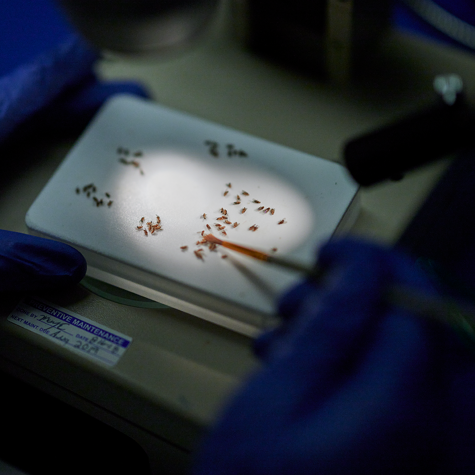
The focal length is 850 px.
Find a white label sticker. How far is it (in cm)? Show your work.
Position in the image: (70, 330)
Endpoints: (15, 307), (123, 352)
Size in pixels = √((123 - 15)² + (352 - 307)²) = 117 px
True size ≈ 4.5 cm
Depth = focal length · true size / size in pixels = 850 · 4.5 / 117 = 32.7 cm
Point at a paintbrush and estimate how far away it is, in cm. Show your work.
Position in the image: (262, 255)
Endpoints: (203, 236), (318, 275)
Size in pixels = √((318 - 203)² + (275 - 236)²) = 121 px
True size ≈ 4.4 cm
Depth = focal length · true size / size in pixels = 850 · 4.4 / 121 = 30.9 cm
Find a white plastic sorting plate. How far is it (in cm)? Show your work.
Position in the image: (180, 198)
Endpoints: (47, 183), (332, 233)
Size in pixels = √((332 - 47)² + (233 - 183)²) = 289 px
True size ≈ 11.8 cm
Depth = focal length · true size / size in pixels = 850 · 11.8 / 289 = 34.7 cm
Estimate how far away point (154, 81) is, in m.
0.423
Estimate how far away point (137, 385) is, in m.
0.312
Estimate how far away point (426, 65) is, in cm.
41.1
